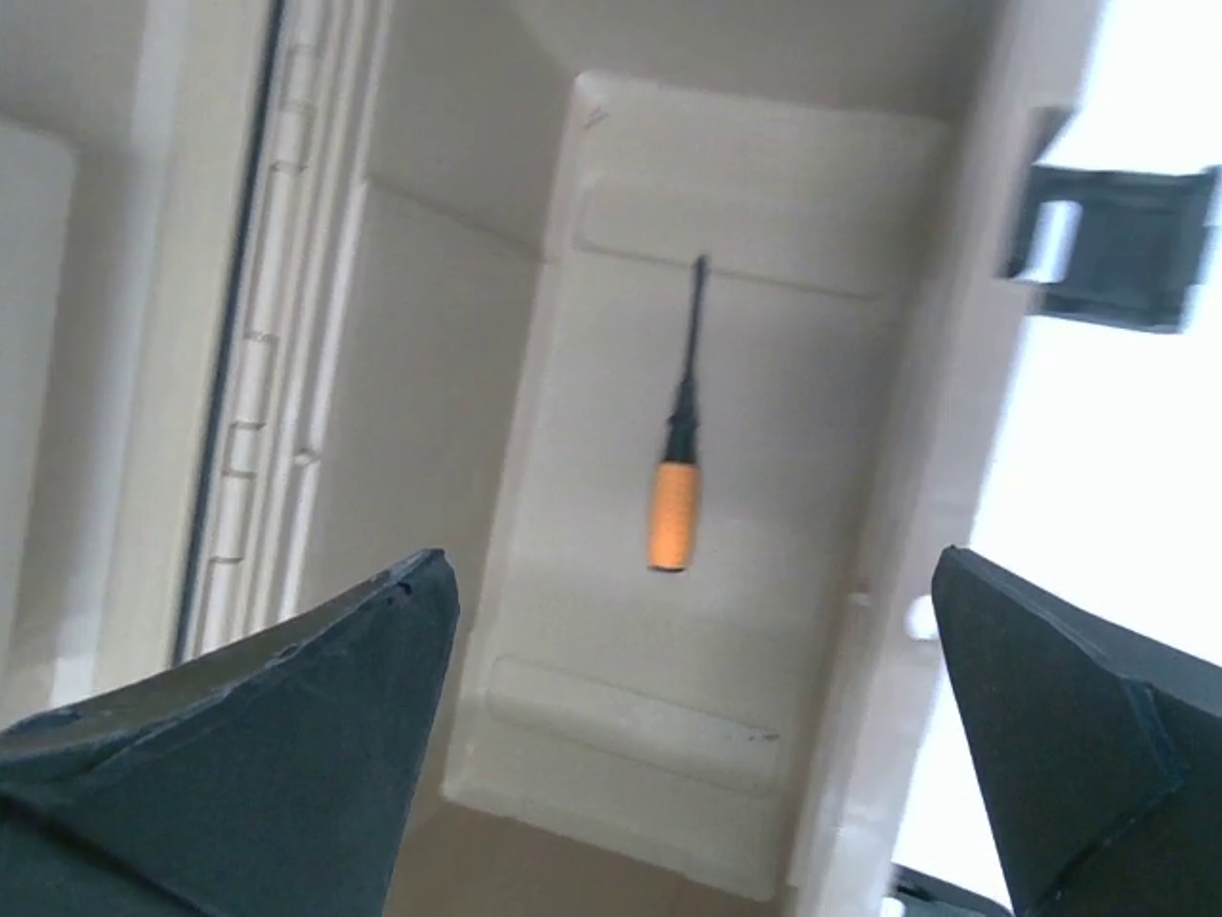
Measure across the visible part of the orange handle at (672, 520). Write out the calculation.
Real size ≈ 5.4 cm
Endpoints: (668, 569), (678, 462)
Size in the image = √((678 − 668)² + (569 − 462)²) = 107 px
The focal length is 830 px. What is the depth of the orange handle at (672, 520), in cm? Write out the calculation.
Depth = focal length × real size ÷ size in the image = 830 × 5.4 ÷ 107 = 41.9 cm
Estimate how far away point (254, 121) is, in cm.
26.6
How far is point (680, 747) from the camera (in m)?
0.44
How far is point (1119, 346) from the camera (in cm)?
38.6
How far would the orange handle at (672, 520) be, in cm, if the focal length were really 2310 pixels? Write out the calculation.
Depth = focal length × real size ÷ size in the image = 2310 × 5.4 ÷ 107 = 116.6 cm
